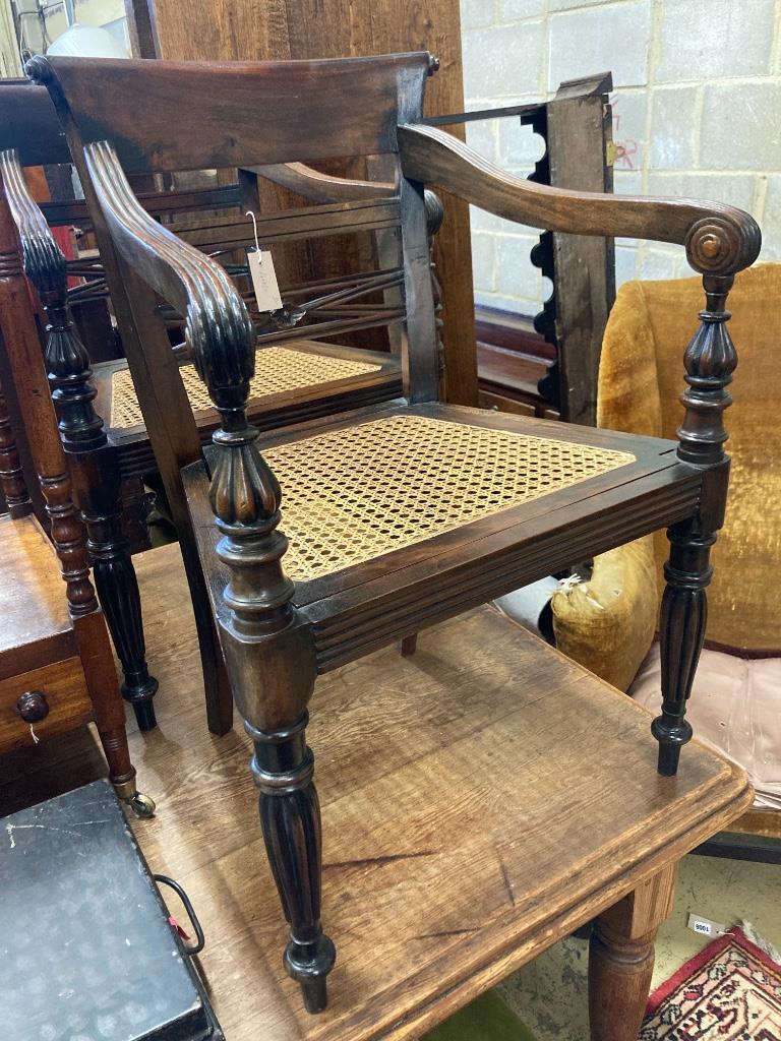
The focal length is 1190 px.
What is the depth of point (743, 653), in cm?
190.2
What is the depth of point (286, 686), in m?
1.106
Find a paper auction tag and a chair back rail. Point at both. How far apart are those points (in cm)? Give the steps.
Paper auction tag: pixel (263, 280), depth ≈ 143.4 cm
Chair back rail: pixel (236, 110), depth ≈ 141.2 cm
Gap in the image plane ≈ 20.1 cm
Depth gap = 143.4 − 141.2 = 2.2 cm
Straight-line distance = √(gap in the image plane² + depth gap²) = √(20.1² + 2.2²) = 20.2 cm
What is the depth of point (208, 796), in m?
1.491
